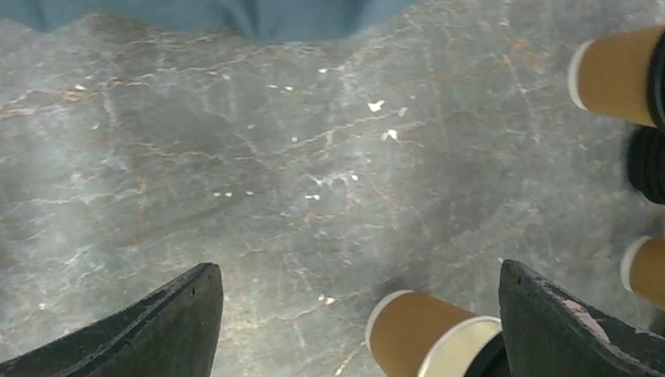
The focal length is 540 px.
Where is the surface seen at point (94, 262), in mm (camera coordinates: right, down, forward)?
(-137, 43, 320)

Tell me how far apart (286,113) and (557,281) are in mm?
314

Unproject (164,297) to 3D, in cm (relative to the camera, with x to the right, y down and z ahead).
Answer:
(-3.6, 2.3, 11.7)

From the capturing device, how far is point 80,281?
31.9 centimetres

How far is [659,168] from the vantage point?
0.47 meters

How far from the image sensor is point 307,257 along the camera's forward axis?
1.244 feet

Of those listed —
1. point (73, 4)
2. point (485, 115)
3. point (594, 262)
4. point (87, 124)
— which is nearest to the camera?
point (73, 4)

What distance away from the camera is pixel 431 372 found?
0.32 metres

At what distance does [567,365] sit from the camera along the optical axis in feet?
0.31

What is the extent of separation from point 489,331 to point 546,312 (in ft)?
0.78

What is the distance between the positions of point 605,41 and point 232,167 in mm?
314

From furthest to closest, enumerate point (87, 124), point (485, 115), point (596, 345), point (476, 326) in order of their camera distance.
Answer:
1. point (485, 115)
2. point (476, 326)
3. point (87, 124)
4. point (596, 345)

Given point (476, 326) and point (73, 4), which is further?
point (476, 326)

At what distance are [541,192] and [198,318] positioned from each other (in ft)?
1.32

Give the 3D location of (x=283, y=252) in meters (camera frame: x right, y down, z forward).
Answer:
(-0.033, 0.044, 0.370)

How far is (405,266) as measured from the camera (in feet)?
1.37

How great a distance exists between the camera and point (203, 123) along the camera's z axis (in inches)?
13.07

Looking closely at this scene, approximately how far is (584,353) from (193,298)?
8.2cm

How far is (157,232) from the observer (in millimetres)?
332

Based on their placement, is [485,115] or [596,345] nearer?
[596,345]

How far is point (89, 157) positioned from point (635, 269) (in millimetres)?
499

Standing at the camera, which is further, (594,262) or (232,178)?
(594,262)

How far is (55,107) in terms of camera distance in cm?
29.8
